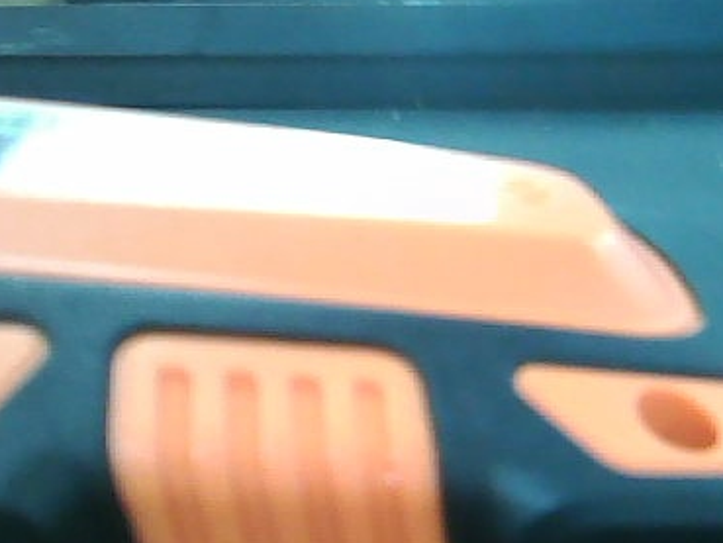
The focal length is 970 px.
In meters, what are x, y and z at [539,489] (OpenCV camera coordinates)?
(0.011, 0.014, 0.060)

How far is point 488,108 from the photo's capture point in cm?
72.7

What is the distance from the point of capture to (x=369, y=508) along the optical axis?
0.062 metres

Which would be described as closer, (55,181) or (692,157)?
(55,181)

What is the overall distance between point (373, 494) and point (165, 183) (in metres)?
0.033

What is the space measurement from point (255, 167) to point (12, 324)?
0.027 meters

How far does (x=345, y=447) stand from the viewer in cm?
6.3

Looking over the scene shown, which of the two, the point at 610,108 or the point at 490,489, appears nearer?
the point at 490,489

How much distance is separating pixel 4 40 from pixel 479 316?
782mm

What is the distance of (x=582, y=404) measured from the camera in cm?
6.6

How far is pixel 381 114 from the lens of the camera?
0.737 metres

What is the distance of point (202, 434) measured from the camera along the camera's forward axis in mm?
62

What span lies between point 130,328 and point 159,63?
0.729 meters

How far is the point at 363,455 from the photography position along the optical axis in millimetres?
63

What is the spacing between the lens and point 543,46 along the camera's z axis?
694 millimetres

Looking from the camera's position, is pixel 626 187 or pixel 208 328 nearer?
pixel 208 328

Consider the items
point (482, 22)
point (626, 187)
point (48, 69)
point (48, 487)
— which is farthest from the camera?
point (48, 69)

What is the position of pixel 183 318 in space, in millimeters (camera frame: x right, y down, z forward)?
(-12, 3, 68)

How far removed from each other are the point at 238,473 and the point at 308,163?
35 millimetres

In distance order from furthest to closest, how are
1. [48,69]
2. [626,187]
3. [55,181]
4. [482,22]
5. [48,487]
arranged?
[48,69] → [482,22] → [626,187] → [55,181] → [48,487]

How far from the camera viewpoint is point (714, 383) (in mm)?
69

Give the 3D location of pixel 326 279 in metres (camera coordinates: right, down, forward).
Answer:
(-0.003, 0.001, 0.073)

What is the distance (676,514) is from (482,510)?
12 mm
